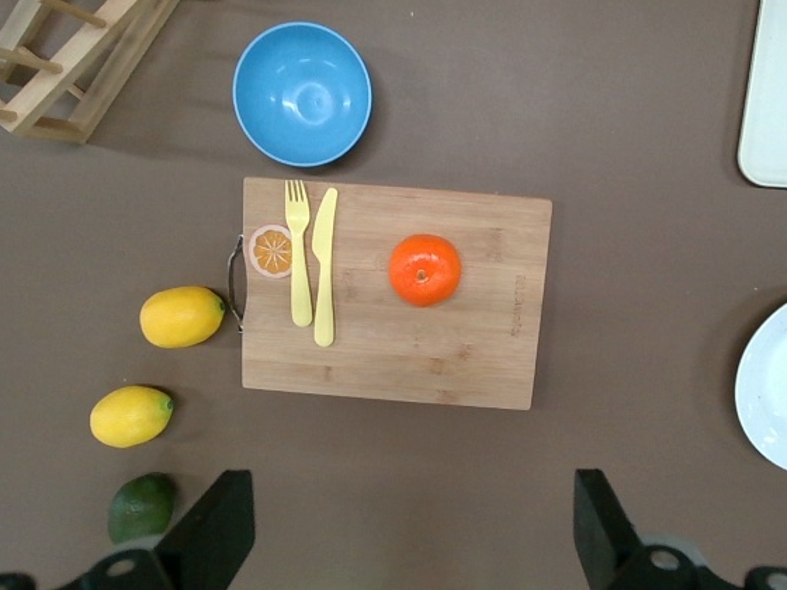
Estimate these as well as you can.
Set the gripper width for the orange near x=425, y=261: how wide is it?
0.07 meters
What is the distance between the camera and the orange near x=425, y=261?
0.54 meters
